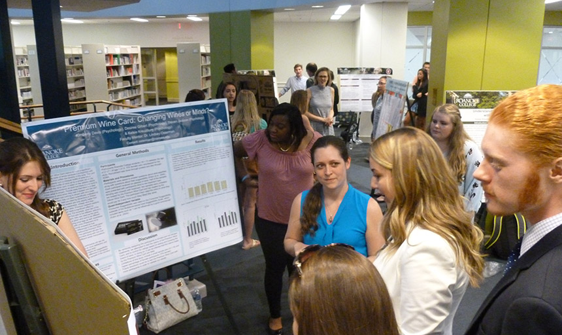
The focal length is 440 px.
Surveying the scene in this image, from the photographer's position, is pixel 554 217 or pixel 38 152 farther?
pixel 38 152

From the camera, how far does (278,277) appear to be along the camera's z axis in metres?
2.85

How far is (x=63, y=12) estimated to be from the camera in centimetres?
732

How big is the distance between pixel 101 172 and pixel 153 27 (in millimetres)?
7172

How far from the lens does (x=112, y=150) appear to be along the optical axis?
2041 millimetres

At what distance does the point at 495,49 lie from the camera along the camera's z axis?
5.13 metres

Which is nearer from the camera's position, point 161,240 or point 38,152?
point 38,152

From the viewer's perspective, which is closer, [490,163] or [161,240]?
[490,163]

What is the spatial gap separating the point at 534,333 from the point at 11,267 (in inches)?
37.6

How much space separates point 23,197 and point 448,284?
1721mm

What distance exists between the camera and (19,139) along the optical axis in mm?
1877

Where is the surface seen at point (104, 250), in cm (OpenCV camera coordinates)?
(-82, 39, 205)

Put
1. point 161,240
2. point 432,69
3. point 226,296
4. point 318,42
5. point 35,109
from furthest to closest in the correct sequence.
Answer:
point 318,42 > point 35,109 > point 432,69 > point 226,296 > point 161,240

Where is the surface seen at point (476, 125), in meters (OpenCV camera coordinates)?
(1.90, -0.41, 4.28)

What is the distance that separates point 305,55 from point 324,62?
691 millimetres

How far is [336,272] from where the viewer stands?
0.95 m

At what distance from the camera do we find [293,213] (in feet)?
7.28

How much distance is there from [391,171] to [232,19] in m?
7.49

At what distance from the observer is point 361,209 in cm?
206

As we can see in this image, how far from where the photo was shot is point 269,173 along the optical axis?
285cm

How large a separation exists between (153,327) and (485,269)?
109 inches

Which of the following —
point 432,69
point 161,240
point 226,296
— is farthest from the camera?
point 432,69

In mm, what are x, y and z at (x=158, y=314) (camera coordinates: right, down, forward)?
(-780, 934, 2797)
